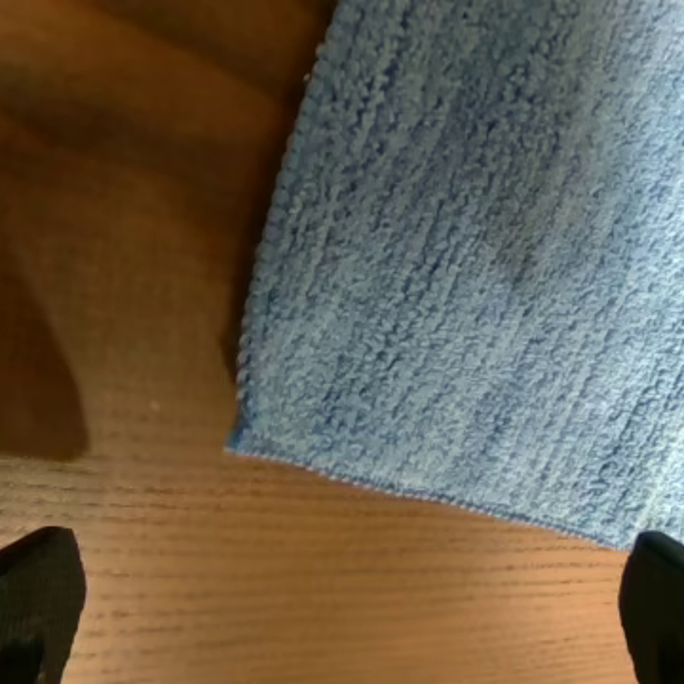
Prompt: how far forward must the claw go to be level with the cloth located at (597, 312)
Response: 7 cm.

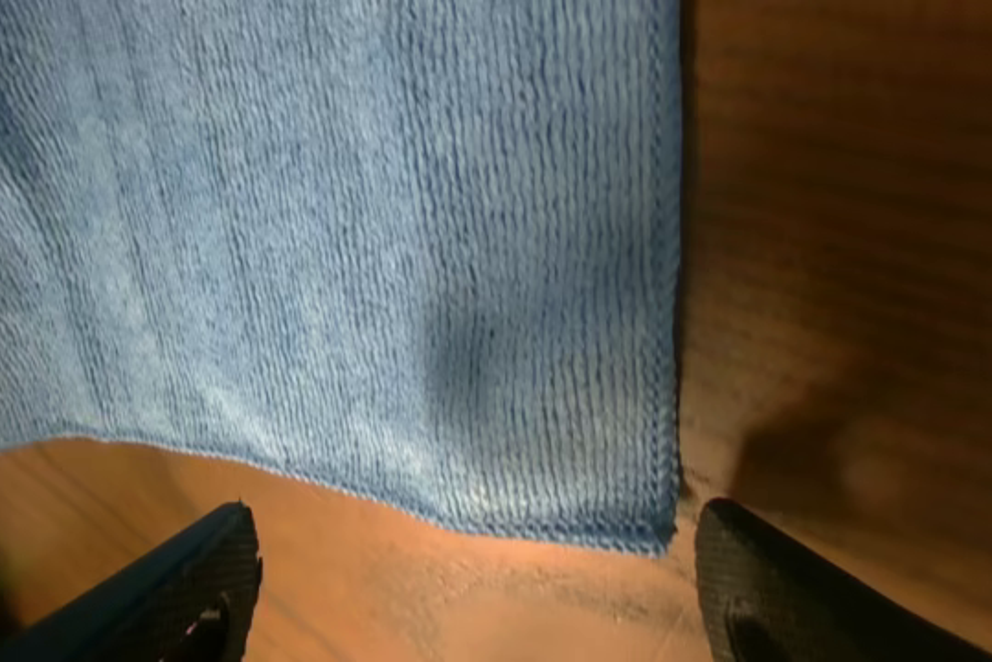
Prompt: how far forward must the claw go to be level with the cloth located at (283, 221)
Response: 6 cm.

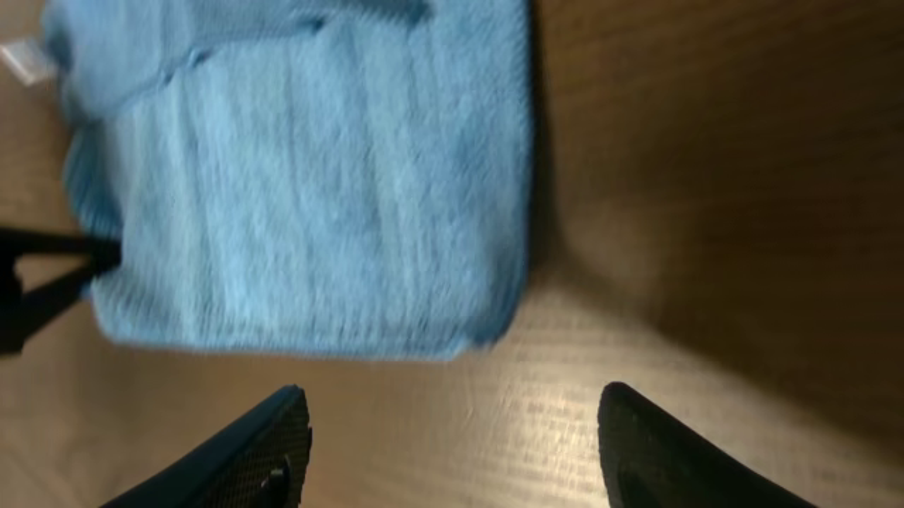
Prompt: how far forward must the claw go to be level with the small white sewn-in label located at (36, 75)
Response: 27 cm.

